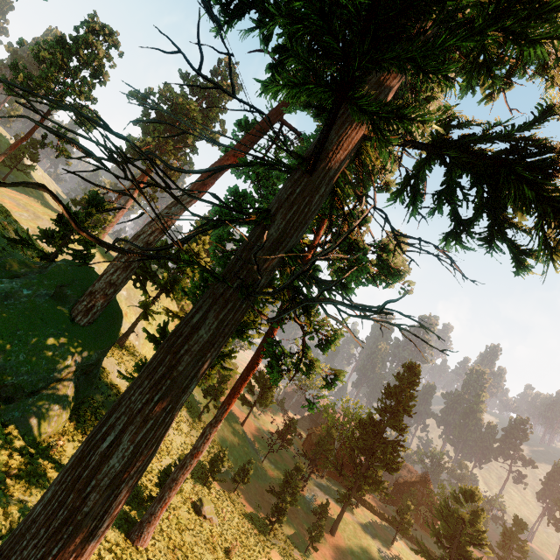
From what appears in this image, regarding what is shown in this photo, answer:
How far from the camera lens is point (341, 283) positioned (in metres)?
14.3

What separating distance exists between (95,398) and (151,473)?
6721 millimetres

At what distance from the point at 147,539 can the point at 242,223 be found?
16.4 m

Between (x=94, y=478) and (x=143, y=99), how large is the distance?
5701 cm

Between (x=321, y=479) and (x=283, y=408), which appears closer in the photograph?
(x=321, y=479)

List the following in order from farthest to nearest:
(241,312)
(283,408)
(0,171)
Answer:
(283,408), (0,171), (241,312)

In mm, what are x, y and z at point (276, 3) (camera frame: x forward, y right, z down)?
(13703, -150, -13553)

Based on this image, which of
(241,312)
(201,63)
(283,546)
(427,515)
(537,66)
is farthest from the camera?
(427,515)

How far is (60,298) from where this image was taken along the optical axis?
1792cm

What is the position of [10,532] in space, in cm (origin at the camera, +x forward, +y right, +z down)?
(934, -900, 842)

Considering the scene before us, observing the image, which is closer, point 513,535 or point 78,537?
point 78,537

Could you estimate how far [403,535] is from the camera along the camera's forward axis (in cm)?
4516

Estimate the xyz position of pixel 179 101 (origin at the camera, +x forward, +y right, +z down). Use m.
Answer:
(45.47, -16.27, -28.92)

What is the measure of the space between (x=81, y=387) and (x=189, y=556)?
37.9 ft

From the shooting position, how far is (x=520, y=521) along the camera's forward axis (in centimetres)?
4947

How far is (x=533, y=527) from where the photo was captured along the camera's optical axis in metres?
79.2

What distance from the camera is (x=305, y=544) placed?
101ft

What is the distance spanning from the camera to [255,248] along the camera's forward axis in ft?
26.1

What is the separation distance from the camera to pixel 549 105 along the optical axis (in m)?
6.51

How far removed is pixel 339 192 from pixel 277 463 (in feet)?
151

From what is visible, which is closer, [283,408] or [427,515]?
[427,515]

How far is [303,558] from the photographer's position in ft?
87.1

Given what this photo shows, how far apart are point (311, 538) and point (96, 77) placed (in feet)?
182
